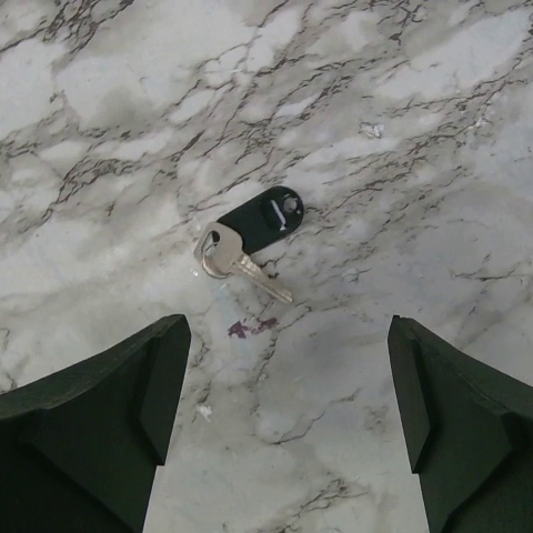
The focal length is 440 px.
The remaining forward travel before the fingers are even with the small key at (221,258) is 2.3 in.
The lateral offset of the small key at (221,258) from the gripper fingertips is 1.4 in to the left.
